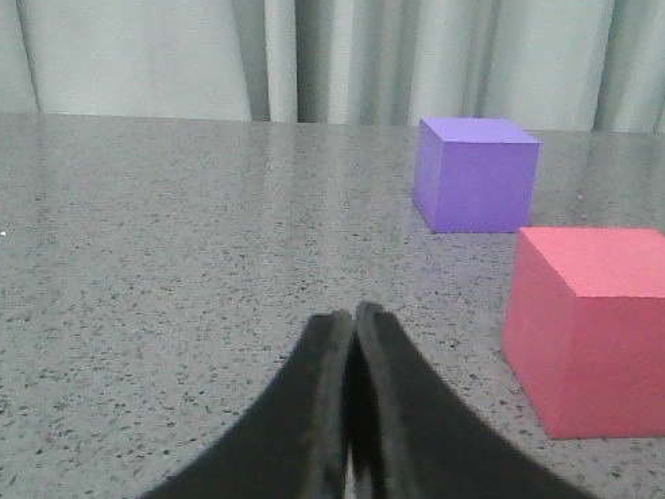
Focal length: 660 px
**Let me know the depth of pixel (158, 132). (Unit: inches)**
Approximately 23.0 in.

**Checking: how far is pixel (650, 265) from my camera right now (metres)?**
Depth: 0.243 m.

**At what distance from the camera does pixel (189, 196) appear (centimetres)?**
45.1 cm, roughly.

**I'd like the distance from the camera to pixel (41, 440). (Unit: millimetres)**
Somewhere near 234 mm.

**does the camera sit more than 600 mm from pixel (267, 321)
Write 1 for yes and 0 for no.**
0

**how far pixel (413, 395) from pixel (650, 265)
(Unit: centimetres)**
Approximately 18.9 cm.

